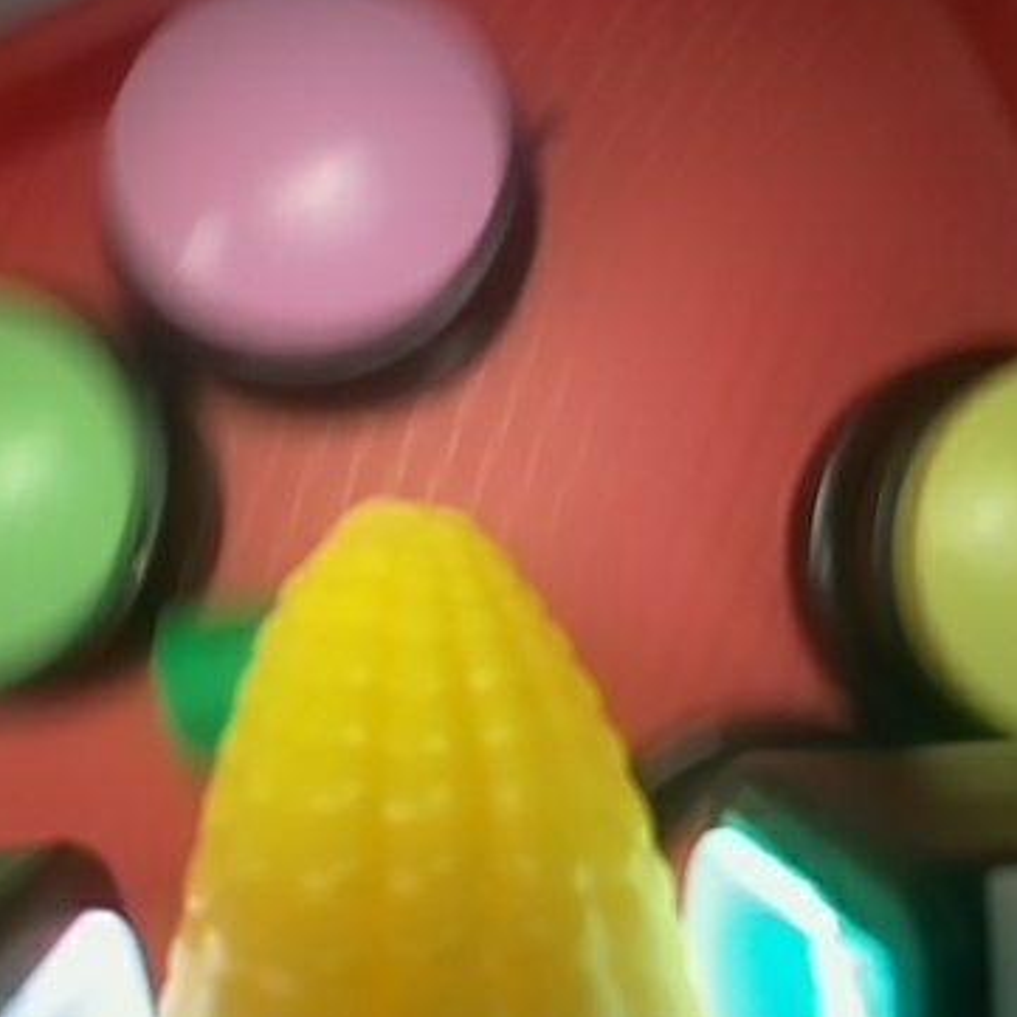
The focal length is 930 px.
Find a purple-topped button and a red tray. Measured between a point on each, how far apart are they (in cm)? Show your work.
Purple-topped button: at (308, 145), depth ≈ 16.1 cm
Red tray: at (840, 153), depth ≈ 19.1 cm
Difference across the image ≈ 11.0 cm
Depth difference = 19.1 − 16.1 = 3.0 cm
Total distance = √(difference across the image² + depth difference²) = √(11.0² + 3.0²) = 11.4 cm
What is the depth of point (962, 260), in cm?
19.1
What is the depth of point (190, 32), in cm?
16.2
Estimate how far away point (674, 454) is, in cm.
19.1
